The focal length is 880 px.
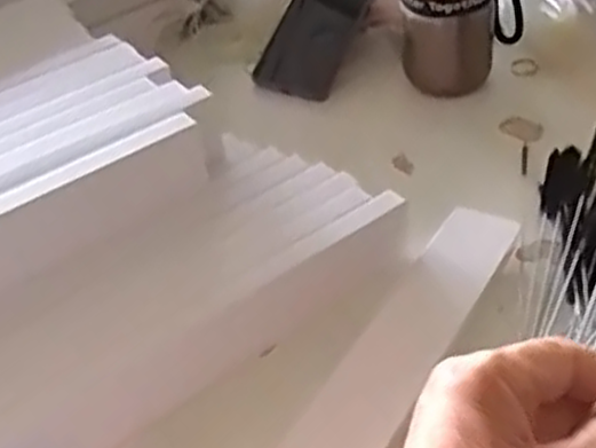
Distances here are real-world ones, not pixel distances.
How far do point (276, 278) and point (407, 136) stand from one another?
0.727 ft

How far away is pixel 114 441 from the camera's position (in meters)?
0.50

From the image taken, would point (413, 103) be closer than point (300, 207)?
No

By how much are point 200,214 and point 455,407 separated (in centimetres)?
29.2

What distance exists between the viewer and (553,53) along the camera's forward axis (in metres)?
0.73

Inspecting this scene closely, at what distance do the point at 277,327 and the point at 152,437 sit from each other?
0.10m

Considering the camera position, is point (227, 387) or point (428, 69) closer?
point (227, 387)

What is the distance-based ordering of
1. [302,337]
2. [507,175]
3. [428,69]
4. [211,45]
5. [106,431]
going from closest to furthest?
[106,431]
[302,337]
[507,175]
[428,69]
[211,45]

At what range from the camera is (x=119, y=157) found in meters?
0.54

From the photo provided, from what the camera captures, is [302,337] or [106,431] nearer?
[106,431]

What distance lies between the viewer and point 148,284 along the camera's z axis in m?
0.52

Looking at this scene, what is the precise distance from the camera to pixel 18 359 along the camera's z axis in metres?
0.48

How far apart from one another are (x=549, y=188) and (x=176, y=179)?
25.9cm

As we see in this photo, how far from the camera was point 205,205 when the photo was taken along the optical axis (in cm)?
56.1

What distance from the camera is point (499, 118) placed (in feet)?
2.27

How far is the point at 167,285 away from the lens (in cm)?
51.9

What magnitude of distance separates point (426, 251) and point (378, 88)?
0.22 m

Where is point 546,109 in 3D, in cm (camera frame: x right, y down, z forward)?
(19.7, -9.1, 69.2)

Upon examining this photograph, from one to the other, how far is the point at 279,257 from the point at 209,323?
5.8 cm

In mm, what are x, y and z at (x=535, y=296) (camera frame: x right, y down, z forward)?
(145, 44, 531)

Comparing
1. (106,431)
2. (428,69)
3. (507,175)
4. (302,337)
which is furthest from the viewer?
(428,69)

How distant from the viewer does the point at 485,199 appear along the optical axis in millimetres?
609

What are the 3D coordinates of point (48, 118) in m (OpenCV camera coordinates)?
(-0.160, -0.068, 0.581)
